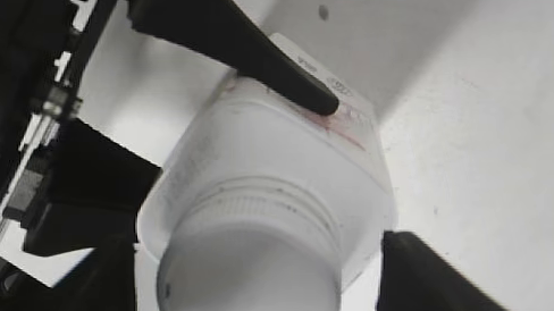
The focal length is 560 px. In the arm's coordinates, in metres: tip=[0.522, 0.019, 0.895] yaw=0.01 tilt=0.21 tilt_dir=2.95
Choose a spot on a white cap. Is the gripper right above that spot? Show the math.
White cap: pixel (250, 274)
Spot straight below the gripper: (258, 274)
Error right in the image ≈ 0.000 m
Error up in the image ≈ 0.007 m
Image right, in the arm's axes = (cos(yaw), sin(yaw)) = (cos(0.01), sin(0.01)) = (1.000, 0.010)
Image up, in the arm's axes = (-sin(yaw), cos(yaw)) = (-0.010, 1.000)
Move = error right × image right + error up × image up = 0.000 × (1.000, 0.010) + 0.007 × (-0.010, 1.000) = (0.000, 0.007) m
Target = tip + move = (0.522, 0.019) + (0.000, 0.007) = (0.522, 0.026) m
Length of the move = √(0.000² + 0.007²) = 0.007 m
Lined up (within 0.02 m)? 0.007 < 0.02, so yes
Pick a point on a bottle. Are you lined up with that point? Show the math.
Bottle: pixel (267, 211)
Spot straight below the gripper: (258, 274)
Error right in the image ≈ 0.002 m
Error up in the image ≈ 0.018 m
Image right, in the arm's axes = (cos(yaw), sin(yaw)) = (cos(0.01), sin(0.01)) = (1.000, 0.010)
Image up, in the arm's axes = (-sin(yaw), cos(yaw)) = (-0.010, 1.000)
Move = error right × image right + error up × image up = 0.002 × (1.000, 0.010) + 0.018 × (-0.010, 1.000) = (0.002, 0.018) m
Target = tip + move = (0.522, 0.019) + (0.002, 0.018) = (0.524, 0.037) m
Length of the move = √(0.002² + 0.018²) = 0.018 m
Lined up (within 0.02 m)? 0.018 < 0.02, so yes
